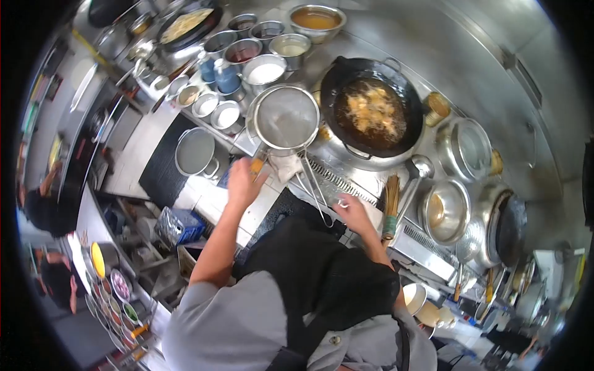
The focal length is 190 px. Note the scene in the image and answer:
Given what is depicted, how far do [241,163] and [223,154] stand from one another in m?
0.741

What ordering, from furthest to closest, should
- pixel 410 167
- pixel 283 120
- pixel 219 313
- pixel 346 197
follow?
pixel 410 167 > pixel 283 120 > pixel 346 197 > pixel 219 313

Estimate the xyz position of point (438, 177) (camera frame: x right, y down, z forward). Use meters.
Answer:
(0.682, -0.033, 0.833)

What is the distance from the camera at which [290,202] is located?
1495 mm

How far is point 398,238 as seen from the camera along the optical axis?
27.22 inches

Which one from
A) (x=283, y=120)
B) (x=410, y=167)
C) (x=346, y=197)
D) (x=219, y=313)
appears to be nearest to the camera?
(x=219, y=313)

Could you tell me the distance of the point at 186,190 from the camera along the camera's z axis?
1451mm

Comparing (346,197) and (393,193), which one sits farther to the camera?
(393,193)

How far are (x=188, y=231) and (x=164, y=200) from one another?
2.072 feet

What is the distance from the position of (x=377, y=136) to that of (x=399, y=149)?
105 mm

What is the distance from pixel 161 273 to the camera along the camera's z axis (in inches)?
41.01

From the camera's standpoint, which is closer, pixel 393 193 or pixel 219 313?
pixel 219 313

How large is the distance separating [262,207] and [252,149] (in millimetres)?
834

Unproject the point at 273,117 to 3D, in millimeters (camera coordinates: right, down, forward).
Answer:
(-132, -250, 684)

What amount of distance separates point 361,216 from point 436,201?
57.5cm

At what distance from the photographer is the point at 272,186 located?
1.472 meters

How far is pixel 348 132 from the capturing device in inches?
26.52

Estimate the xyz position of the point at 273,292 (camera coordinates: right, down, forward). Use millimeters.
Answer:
(-46, 145, 220)

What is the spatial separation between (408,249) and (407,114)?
1.880ft

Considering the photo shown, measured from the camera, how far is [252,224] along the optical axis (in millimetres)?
1444

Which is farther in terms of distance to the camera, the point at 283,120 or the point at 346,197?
the point at 283,120

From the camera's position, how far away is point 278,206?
148.0 centimetres

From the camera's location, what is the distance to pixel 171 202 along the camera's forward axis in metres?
1.433
